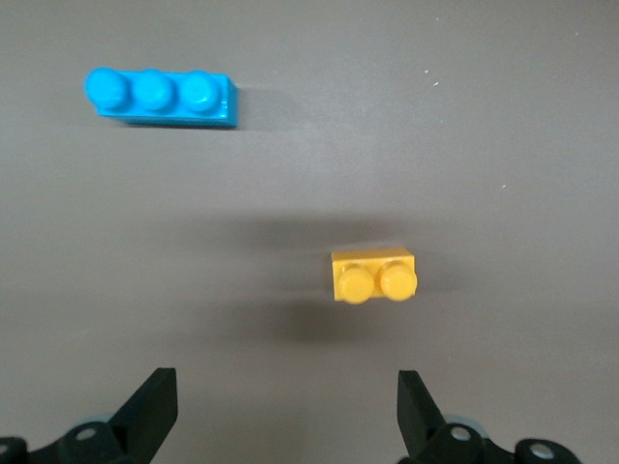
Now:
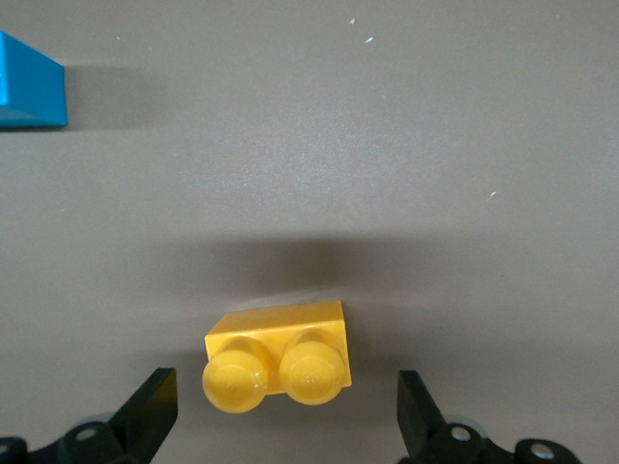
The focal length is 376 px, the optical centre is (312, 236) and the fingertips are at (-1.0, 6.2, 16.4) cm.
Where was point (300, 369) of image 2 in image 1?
[393, 280]
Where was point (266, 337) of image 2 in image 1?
[368, 264]
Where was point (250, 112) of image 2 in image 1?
[356, 126]
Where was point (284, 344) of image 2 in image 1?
[378, 268]
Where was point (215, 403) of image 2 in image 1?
[345, 297]
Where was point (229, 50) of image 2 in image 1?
[345, 85]
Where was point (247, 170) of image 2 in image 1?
[351, 162]
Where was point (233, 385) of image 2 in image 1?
[357, 286]
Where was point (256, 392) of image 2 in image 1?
[369, 291]
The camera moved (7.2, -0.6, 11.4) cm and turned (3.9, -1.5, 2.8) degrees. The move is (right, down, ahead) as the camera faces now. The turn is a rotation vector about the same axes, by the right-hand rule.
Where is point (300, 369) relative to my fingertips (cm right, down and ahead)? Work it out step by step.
Match in image 1: (393, 280)
Lens distortion: small
Corrected for the turn = (393, 280) rotated by (-3.9, 1.5, -2.8) degrees = (407, 302)
Shift in x = 407 − 300 = 107 px
Pixels from centre = 407 − 312 = 95 px
Depth = (focal length × move right − pixels from centre × move ahead) ÷ shift = (376 × 7.2 − 95 × 11.4) ÷ 107 = (2707.2 − 1083) ÷ 107 = 1624.2 ÷ 107 = 15.2 cm
Right of the camera = (x − centre x) × depth ÷ focal length = (300 − 312) × 15.2 ÷ 376 = -0.5 cm
Down from the camera = (y − centre y) × depth ÷ focal length = (369 − 236) × 15.2 ÷ 376 = 5.4 cm
Offset = (right, down, depth) − fingertips = (-0.5, 5.4, 15.2) − (-1.0, 6.2, 16.4) = (0.5, -0.8, -1.2) cm
Would the fingertips close on that exact spot? yes
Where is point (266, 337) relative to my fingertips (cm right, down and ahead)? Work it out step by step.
Match in image 1: (368, 264)
Lens distortion: small
Corrected for the turn = (368, 264) rotated by (-3.9, 1.5, -2.8) degrees = (380, 287)
Shift in x = 380 − 266 = 114 px
Pixels from centre = 380 − 312 = 68 px
Depth = (focal length × move right − pixels from centre × move ahead) ÷ shift = (376 × 7.2 − 68 × 11.4) ÷ 114 = (2707.2 − 775.2) ÷ 114 = 1932 ÷ 114 = 16.9 cm
Right of the camera = (x − centre x) × depth ÷ focal length = (266 − 312) × 16.9 ÷ 376 = -2.1 cm
Down from the camera = (y − centre y) × depth ÷ focal length = (337 − 236) × 16.9 ÷ 376 = 4.5 cm
Offset = (right, down, depth) − fingertips = (-2.1, 4.5, 16.9) − (-1.0, 6.2, 16.4) = (-1.1, -1.7, 0.5) cm
Would the fingertips close on that exact spot? maybe
